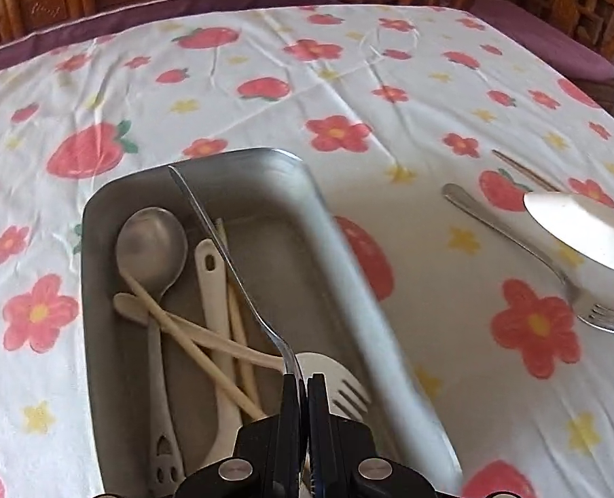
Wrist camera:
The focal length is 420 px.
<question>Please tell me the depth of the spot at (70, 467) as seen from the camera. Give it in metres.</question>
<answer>It's about 0.158 m away.</answer>
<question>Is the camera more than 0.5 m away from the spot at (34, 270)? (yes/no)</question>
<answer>No</answer>
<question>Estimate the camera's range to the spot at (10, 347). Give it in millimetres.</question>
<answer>196 mm or so.</answer>
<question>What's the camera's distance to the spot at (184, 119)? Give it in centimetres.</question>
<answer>Roughly 34.1 cm from the viewpoint.</answer>
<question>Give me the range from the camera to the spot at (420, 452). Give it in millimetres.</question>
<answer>152 mm from the camera.</answer>
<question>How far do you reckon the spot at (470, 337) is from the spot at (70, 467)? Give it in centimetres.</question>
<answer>Around 22.4 cm, point to point.</answer>
